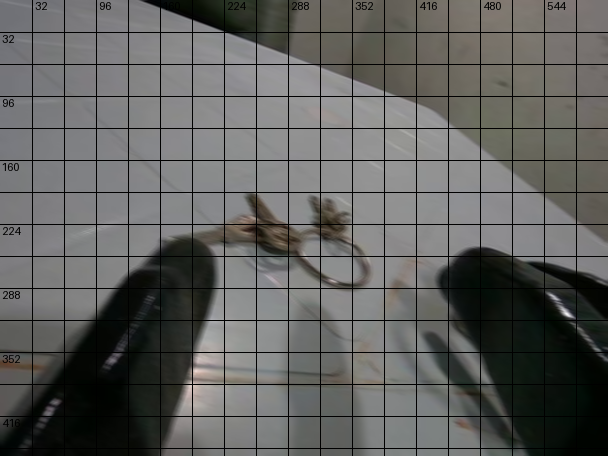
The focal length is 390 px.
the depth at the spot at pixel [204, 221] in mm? 178 millimetres
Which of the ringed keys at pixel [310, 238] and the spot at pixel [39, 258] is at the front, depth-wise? the spot at pixel [39, 258]
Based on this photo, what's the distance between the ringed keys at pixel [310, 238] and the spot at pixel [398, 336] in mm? 68 millimetres
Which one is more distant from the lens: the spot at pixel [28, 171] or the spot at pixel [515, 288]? the spot at pixel [28, 171]
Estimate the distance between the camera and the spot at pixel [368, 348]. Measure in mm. 152 millimetres
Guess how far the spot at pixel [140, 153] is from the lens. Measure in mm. 209 millimetres
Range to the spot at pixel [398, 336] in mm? 165 millimetres
